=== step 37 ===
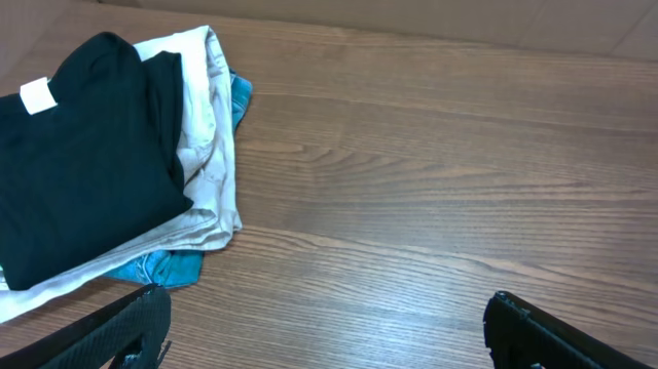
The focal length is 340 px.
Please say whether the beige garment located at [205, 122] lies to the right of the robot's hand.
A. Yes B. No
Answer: B. No
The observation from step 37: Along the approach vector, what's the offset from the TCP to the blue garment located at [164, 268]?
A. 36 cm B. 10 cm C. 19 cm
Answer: C. 19 cm
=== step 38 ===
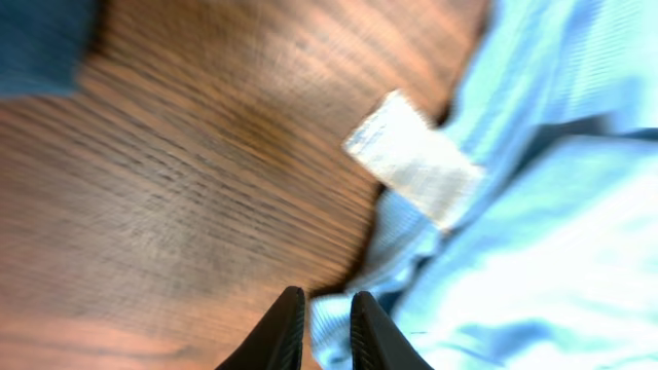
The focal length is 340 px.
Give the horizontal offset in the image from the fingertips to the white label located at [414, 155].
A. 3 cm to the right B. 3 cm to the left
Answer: A. 3 cm to the right
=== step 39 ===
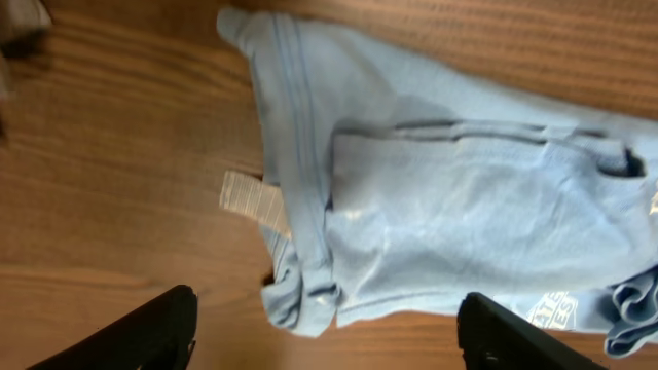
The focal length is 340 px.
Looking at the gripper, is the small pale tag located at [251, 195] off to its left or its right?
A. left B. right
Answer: A. left
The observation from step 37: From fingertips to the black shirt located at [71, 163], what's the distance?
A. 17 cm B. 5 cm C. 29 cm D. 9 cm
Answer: C. 29 cm
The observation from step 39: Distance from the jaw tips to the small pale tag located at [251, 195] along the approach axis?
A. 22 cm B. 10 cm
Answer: B. 10 cm
